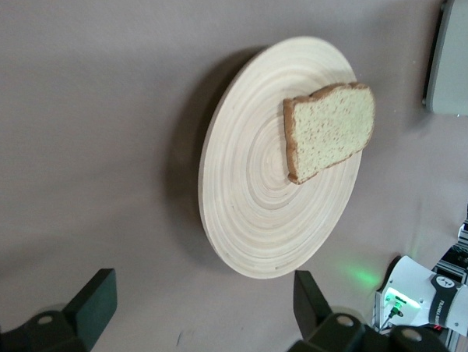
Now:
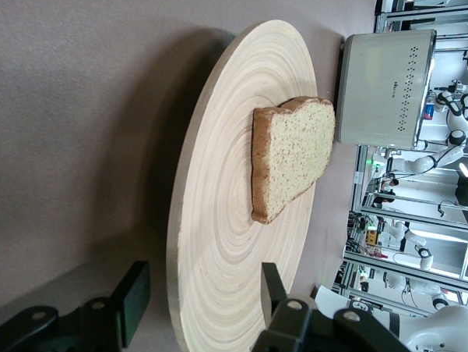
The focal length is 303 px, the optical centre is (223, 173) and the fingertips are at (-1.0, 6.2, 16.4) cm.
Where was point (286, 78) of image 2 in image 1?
[317, 72]
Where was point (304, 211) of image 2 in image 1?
[348, 178]
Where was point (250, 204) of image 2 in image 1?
[286, 168]
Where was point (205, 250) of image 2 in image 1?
[237, 195]
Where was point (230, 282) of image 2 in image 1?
[264, 221]
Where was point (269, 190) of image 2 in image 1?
[298, 159]
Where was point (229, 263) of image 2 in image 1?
[263, 208]
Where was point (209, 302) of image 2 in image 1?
[241, 228]
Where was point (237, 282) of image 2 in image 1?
[272, 223]
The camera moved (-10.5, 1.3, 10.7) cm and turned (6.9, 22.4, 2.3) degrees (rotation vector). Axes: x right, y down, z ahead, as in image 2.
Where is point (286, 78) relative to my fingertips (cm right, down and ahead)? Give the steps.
Same point in image 1: (317, 72)
Lens distortion: small
Without the rotation = (317, 72) rotated by (-6.9, -22.4, -2.3) degrees = (191, 113)
Parallax in x = 191 - 286 = -95 px
Pixels from centre = 191 - 223 = -32 px
Depth = (focal length * move right - pixels from centre * move ahead) / parallax = (303 * (-10.5) - (-32) * 10.7) / (-95) = (-3181.5 - (-342.4)) / (-95) = -2839.1 / (-95) = 29.9 cm
Right of the camera = (x - centre x) * depth / focal length = (286 - 223) * 29.9 / 303 = 6.2 cm
Down from the camera = (y - centre y) * depth / focal length = (78 - 173) * 29.9 / 303 = -9.4 cm
From the fingertips = (right, down, depth) - fingertips = (6.2, -9.4, 29.9) - (-1.0, 6.2, 16.4) = (7.2, -15.6, 13.5) cm
Would the fingertips close on that exact spot? no
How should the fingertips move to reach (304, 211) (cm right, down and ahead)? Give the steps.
Same point in image 1: (348, 178)
Lens distortion: small
Without the rotation = (348, 178) rotated by (-6.9, -22.4, -2.3) degrees = (224, 211)
Parallax in x = 224 - 304 = -80 px
Pixels from centre = 224 - 223 = 1 px
Depth = (focal length * move right - pixels from centre * move ahead) / parallax = (303 * (-10.5) - 1 * 10.7) / (-80) = (-3181.5 - 10.7) / (-80) = -3192.2 / (-80) = 39.9 cm
Right of the camera = (x - centre x) * depth / focal length = (304 - 223) * 39.9 / 303 = 10.7 cm
Down from the camera = (y - centre y) * depth / focal length = (211 - 173) * 39.9 / 303 = 5.0 cm
From the fingertips = (right, down, depth) - fingertips = (10.7, 5.0, 39.9) - (-1.0, 6.2, 16.4) = (11.7, -1.2, 23.5) cm
Would the fingertips close on that exact spot? no
